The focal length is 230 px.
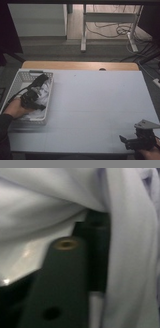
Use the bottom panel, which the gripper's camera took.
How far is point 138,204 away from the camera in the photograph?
84mm

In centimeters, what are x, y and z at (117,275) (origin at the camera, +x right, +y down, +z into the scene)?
(1.3, 1.0, 8.0)

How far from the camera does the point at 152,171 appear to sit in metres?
0.092

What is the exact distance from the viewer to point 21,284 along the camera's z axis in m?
0.076

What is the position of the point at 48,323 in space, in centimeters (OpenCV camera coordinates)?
(-0.6, 1.7, 5.5)

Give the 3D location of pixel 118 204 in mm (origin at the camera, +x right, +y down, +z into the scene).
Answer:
(14, -16, 83)

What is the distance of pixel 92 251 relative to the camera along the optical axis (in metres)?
0.084

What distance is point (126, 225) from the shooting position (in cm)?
8.3

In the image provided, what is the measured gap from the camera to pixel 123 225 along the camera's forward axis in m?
0.082

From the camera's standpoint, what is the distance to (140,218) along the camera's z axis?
3.32 inches

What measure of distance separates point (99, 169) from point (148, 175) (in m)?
0.021

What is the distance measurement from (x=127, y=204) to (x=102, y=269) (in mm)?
25

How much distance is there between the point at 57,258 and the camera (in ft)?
0.249

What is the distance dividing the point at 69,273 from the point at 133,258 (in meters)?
0.027

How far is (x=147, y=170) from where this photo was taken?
0.091 meters
